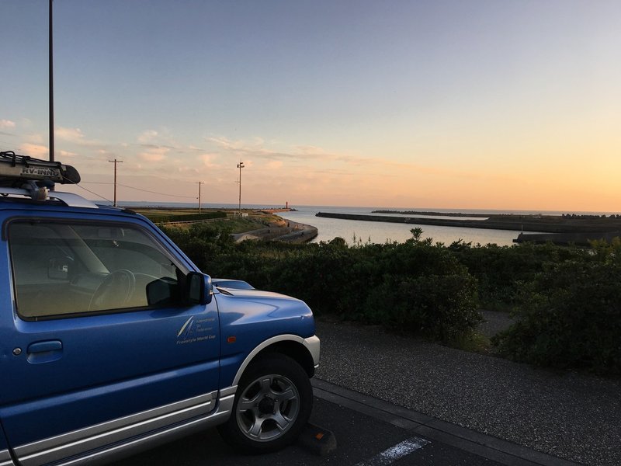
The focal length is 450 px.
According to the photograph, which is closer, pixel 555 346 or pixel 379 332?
pixel 555 346

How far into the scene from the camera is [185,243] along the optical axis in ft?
42.7

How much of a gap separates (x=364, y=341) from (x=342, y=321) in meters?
1.10

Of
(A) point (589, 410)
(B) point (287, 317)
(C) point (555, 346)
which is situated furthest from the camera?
(C) point (555, 346)

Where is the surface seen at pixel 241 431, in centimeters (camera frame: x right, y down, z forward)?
(-52, 148, 333)

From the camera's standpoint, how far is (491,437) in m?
3.79

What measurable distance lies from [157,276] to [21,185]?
1006mm

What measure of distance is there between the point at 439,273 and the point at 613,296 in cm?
282

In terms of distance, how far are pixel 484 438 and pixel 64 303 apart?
340cm

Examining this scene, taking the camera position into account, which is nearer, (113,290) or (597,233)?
(113,290)

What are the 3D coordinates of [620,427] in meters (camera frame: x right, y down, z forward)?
(2.73, 1.71, 3.92)

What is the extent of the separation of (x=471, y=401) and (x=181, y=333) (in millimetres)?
3076

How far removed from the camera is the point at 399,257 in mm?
7723

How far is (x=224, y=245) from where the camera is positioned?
13.5 m

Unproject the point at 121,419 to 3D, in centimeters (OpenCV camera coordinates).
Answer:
(-110, 109, 260)

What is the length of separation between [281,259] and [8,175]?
7.13m

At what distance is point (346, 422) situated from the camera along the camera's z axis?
13.3 feet

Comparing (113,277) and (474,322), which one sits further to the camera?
(474,322)

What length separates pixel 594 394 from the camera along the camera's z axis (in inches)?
182

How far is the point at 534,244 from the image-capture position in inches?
511

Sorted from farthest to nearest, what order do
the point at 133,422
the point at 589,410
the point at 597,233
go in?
the point at 597,233 → the point at 589,410 → the point at 133,422

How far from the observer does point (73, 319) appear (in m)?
2.49

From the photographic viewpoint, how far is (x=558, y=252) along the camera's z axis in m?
11.6
